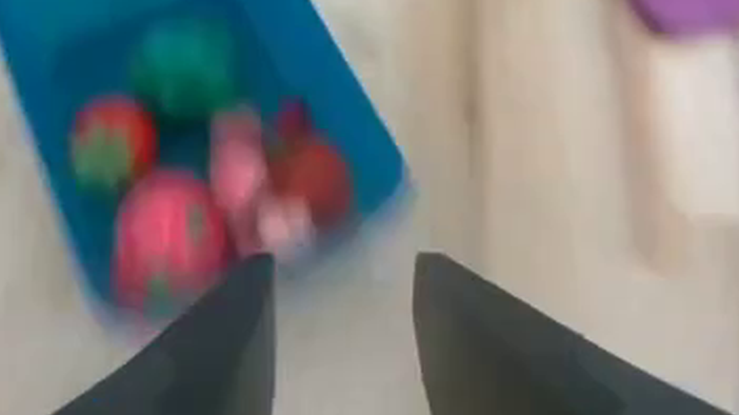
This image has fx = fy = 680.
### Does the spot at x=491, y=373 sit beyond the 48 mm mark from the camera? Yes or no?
yes

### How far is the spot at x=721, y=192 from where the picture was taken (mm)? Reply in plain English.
Measured from the camera, the spot at x=721, y=192 is 351 mm away.

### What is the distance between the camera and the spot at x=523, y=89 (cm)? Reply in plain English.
Looking through the camera, the spot at x=523, y=89 is about 35.9 cm away.

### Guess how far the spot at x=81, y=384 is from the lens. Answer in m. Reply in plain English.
The estimated depth of the spot at x=81, y=384 from the camera is 0.285 m.

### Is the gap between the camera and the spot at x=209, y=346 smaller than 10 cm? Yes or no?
yes

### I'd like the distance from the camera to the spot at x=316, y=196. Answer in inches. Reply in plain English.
Along the camera's viewing axis, the spot at x=316, y=196 is 11.1 in out.

